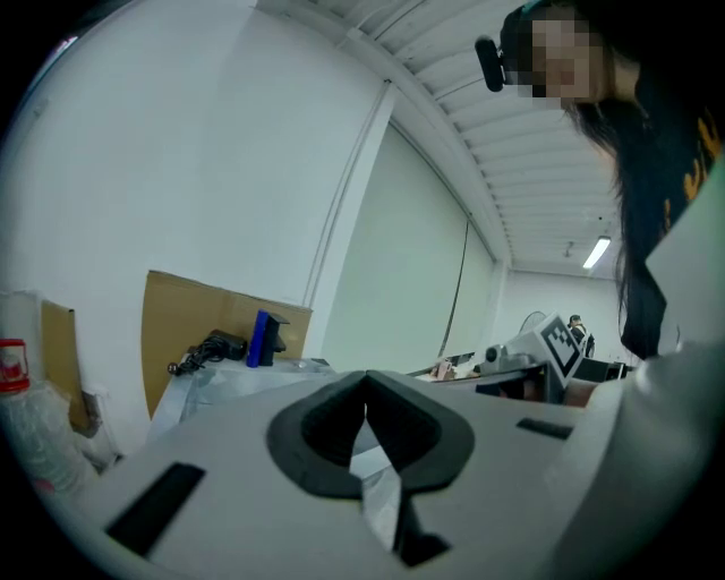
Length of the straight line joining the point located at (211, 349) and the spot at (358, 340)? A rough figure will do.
32 inches

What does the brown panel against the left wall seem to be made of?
Cardboard

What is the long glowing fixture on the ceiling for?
Lighting the room

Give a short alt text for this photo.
Fisheye gripper view of a white-walled workspace

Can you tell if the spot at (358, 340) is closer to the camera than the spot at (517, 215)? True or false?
true

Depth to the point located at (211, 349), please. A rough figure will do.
14 inches

